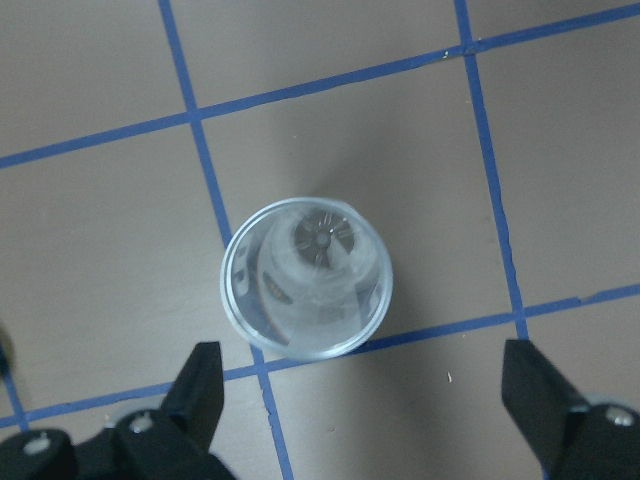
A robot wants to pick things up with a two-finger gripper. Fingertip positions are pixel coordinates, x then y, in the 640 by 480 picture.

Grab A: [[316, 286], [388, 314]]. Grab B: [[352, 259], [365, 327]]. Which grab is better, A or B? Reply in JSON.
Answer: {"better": "A", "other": "finger_hits_object"}

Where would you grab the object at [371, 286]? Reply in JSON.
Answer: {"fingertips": [[281, 368], [309, 270]]}

